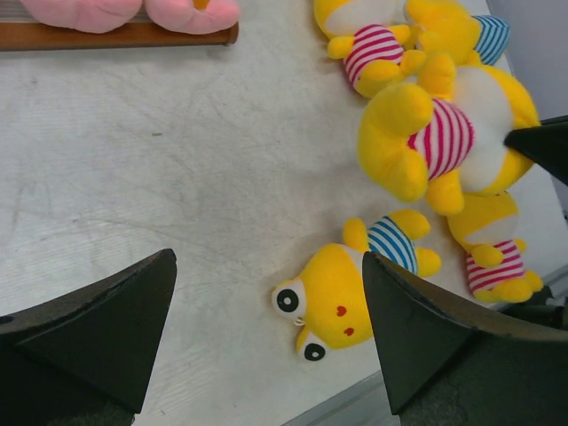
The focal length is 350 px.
To place the toy at the pink-striped shirt seen at x=445, y=142, the robot would have to move it horizontally to the right in the image.
The way the toy must go, vertically in the frame, to land at the pink-striped shirt seen at x=445, y=142 is up.
